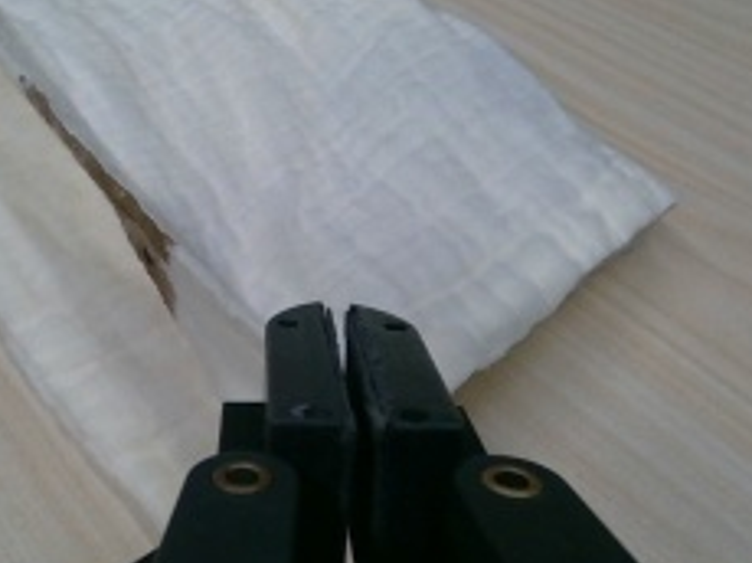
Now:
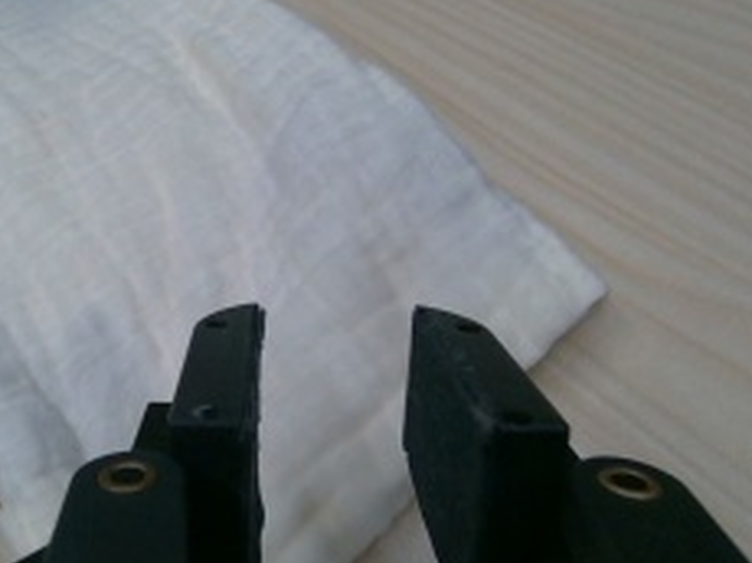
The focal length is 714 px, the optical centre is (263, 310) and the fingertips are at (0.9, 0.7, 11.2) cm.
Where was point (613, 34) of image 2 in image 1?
out of view
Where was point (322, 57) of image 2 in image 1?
[396, 2]
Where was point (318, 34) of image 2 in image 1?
out of view
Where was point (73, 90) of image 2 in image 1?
[155, 25]
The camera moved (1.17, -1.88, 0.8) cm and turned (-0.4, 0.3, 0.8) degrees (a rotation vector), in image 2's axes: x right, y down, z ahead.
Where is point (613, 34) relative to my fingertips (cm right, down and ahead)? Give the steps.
In image 1: out of view, so can't triangulate
Estimated depth ≈ 22.2 cm
Right of the camera ≈ 11.0 cm
Down from the camera ≈ -8.7 cm
Offset = (right, down, depth) − fingertips = (11.0, -8.7, 22.2) − (0.9, 0.7, 11.2) = (10.1, -9.4, 11.0) cm
Between the fingers? no
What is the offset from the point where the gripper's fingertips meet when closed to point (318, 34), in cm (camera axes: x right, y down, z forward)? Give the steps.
In image 1: out of view, so can't triangulate
Estimated depth ≈ 21.4 cm
Right of the camera = (x − centre x) × depth / focal length = (318 − 263) × 21.4 / 714 = 1.6 cm
Down from the camera = (y − centre y) × depth / focal length = (34 − 310) × 21.4 / 714 = -8.3 cm
Offset = (right, down, depth) − fingertips = (1.6, -8.3, 21.4) − (0.9, 0.7, 11.2) = (0.7, -9.0, 10.2) cm
Between the fingers? no
